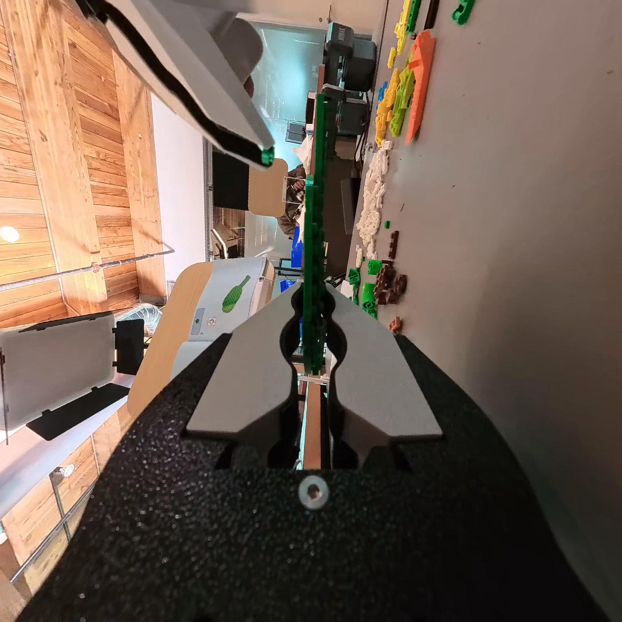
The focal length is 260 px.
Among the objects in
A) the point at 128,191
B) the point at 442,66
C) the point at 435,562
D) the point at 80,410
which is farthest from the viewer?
the point at 128,191

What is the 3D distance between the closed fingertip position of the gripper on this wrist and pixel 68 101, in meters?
3.553

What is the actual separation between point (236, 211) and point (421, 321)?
4.305 meters

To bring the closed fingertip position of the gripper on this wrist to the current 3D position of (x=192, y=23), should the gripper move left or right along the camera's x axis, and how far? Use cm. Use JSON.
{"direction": "left", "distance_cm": 4.2}

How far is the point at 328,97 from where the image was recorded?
491 millimetres

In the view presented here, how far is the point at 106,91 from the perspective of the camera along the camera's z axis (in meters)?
3.105

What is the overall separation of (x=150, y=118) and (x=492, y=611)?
4.670 metres

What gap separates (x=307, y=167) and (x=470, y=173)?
1878mm

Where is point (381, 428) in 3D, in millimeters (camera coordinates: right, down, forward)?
(17, 29, 64)

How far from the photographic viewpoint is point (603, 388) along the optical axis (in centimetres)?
6.1

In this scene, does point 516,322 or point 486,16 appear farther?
point 486,16

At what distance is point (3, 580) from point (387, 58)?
882 mm

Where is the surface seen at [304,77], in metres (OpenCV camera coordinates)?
(-0.085, -2.985, 3.337)

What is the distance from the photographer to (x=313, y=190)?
0.105 m

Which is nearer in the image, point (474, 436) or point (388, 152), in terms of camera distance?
point (474, 436)

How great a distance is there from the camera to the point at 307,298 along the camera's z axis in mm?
104

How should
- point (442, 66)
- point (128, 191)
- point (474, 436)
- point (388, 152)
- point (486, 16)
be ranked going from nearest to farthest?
point (474, 436) → point (486, 16) → point (442, 66) → point (388, 152) → point (128, 191)

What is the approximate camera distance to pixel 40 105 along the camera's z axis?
2285mm

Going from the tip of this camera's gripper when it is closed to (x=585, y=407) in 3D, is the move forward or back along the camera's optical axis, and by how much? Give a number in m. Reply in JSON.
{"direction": "back", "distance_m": 0.088}

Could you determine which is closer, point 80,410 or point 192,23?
point 192,23

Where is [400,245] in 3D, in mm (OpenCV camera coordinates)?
(75, -55, 218)

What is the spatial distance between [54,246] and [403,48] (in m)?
3.616

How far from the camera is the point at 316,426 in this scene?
1.778 feet

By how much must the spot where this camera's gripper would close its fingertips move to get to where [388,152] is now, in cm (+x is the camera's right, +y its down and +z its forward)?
(8.8, -16.5, 14.4)

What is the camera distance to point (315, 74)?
10.922 feet

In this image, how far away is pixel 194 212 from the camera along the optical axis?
3.807m

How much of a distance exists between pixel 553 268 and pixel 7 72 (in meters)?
3.838
